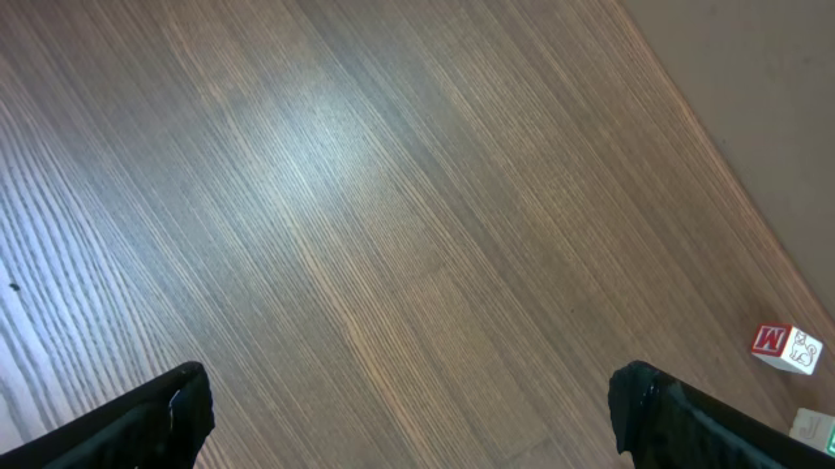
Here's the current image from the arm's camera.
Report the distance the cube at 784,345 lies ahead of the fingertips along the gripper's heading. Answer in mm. 203
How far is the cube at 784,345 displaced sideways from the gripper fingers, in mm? 306 to the right
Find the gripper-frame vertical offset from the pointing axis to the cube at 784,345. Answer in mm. 164 down
